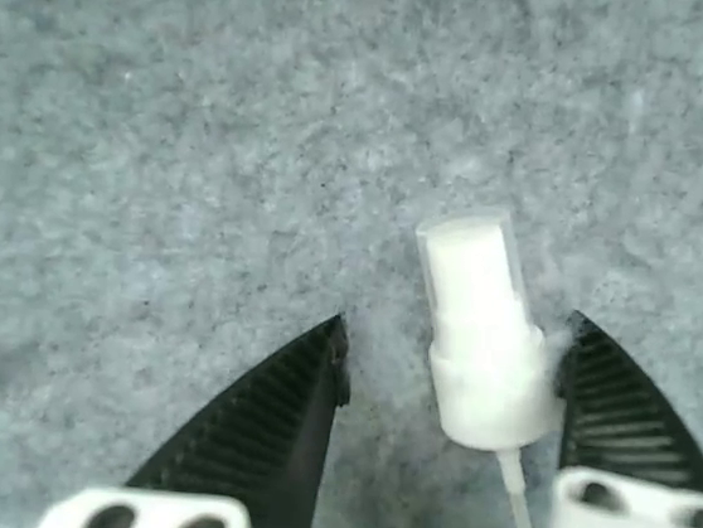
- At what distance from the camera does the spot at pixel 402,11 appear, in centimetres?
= 10.0
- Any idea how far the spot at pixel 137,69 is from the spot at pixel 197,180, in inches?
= 0.9
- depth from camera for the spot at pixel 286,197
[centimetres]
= 11.0
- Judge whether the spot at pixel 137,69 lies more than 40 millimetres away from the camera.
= yes
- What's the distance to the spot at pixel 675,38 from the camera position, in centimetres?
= 10.2
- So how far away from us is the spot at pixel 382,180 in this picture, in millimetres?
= 109
